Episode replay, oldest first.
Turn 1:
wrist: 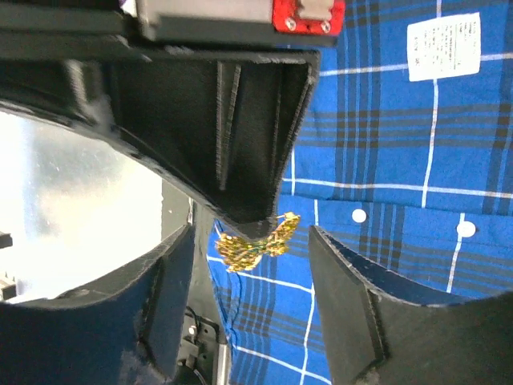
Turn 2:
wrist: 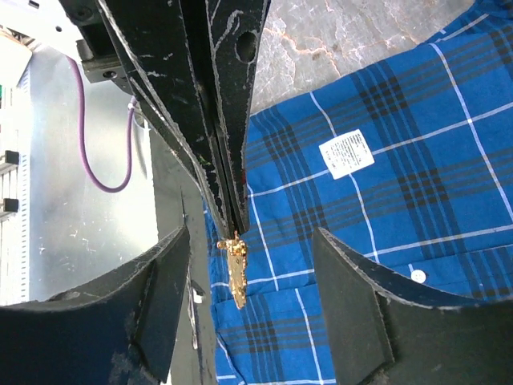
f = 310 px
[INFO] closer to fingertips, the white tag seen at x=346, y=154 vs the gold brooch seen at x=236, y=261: The gold brooch.
